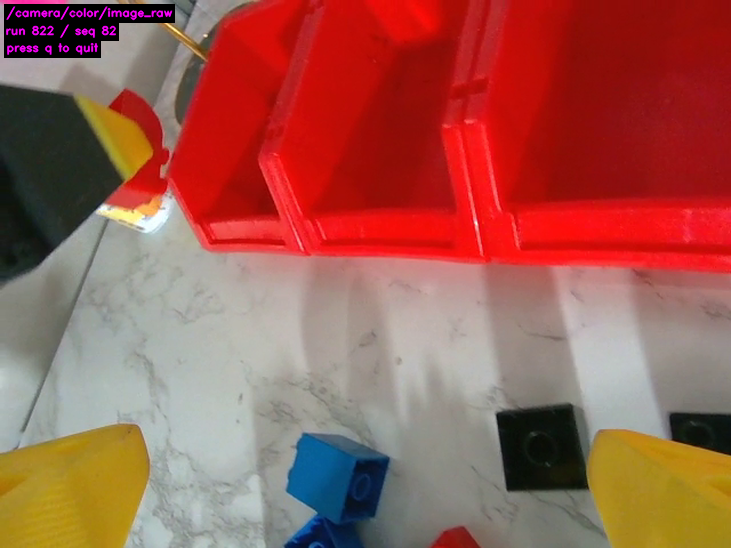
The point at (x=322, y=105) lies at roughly 11 inches from the camera.
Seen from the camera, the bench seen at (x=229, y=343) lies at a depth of 14 inches.
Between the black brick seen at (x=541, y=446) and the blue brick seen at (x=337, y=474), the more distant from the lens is the blue brick.
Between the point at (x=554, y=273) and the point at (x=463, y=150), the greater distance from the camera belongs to the point at (x=554, y=273).
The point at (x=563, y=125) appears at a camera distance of 9 inches.
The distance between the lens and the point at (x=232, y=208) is 14 inches.
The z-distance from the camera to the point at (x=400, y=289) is 11 inches.
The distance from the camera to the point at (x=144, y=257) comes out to 19 inches.
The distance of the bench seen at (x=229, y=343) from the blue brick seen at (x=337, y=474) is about 7 inches.
